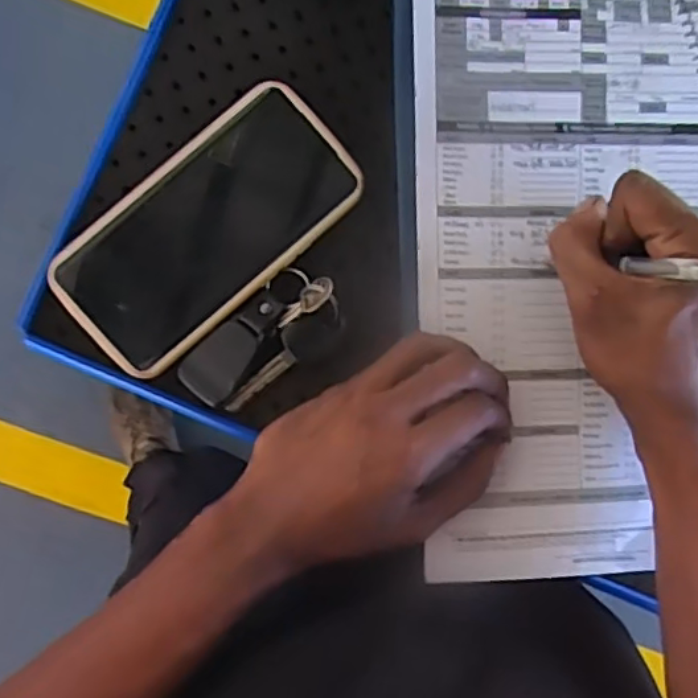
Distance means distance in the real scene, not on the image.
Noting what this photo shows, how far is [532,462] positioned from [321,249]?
0.555ft

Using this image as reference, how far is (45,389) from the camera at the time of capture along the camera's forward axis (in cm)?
131.1

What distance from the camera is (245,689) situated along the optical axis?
32.6 cm

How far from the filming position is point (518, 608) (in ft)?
1.376

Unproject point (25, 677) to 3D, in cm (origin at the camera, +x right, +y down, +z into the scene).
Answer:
(-14.8, 15.1, 33.5)

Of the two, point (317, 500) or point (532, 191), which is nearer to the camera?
point (317, 500)

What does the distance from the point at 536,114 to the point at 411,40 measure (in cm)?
7.8

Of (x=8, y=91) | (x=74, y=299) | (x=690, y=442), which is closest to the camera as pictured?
(x=690, y=442)

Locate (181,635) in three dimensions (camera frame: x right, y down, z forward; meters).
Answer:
(-0.079, 0.136, 0.346)

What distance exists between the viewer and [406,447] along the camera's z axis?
34.2 centimetres

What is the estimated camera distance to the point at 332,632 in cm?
36.1

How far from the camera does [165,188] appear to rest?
41.1 centimetres

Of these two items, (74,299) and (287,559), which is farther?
(74,299)

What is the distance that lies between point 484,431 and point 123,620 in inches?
7.77

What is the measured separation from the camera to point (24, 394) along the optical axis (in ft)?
4.326

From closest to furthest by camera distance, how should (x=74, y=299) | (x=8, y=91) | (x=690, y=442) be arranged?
(x=690, y=442) → (x=74, y=299) → (x=8, y=91)

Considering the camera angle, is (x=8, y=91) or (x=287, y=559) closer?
(x=287, y=559)

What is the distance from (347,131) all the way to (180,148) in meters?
0.092

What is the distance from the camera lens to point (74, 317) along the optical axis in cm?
40.1

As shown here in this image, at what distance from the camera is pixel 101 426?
4.271 ft

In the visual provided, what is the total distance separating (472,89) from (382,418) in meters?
0.189

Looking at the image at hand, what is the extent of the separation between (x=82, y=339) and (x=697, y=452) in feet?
1.067

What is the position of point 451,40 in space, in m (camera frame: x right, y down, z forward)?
(0.056, -0.165, 0.405)
